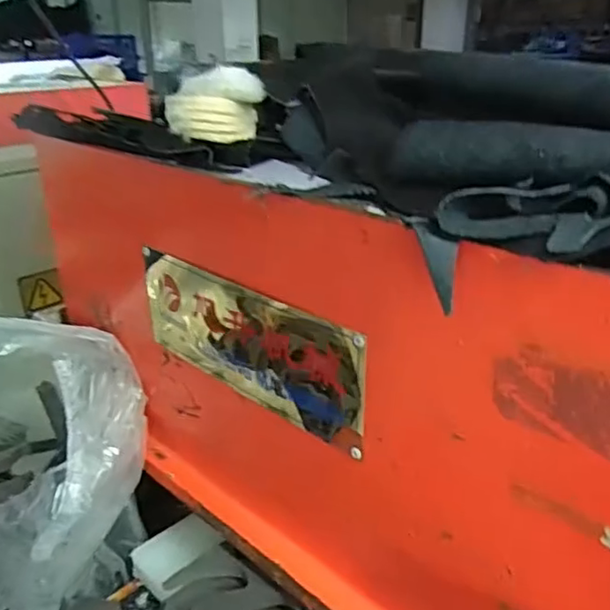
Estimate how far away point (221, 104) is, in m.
0.53
